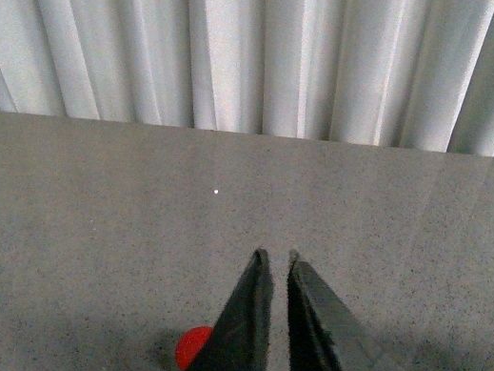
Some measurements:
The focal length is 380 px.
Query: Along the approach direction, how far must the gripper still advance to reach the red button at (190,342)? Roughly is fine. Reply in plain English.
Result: The approach depth from the fingertips to the red button at (190,342) is about 10 cm.
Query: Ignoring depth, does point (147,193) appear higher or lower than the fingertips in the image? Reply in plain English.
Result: In the image, point (147,193) appears higher than the fingertips.
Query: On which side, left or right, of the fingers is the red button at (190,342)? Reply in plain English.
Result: Relative to the gripper, the red button at (190,342) is on the left.
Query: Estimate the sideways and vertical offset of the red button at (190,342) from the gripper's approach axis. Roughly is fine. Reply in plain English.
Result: Aligning the claw with the red button at (190,342) in the gripper's own frame takes 4 cm to the left and 16 cm down.
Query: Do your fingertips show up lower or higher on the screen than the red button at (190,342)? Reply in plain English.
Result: The fingertips are higher in the picture.
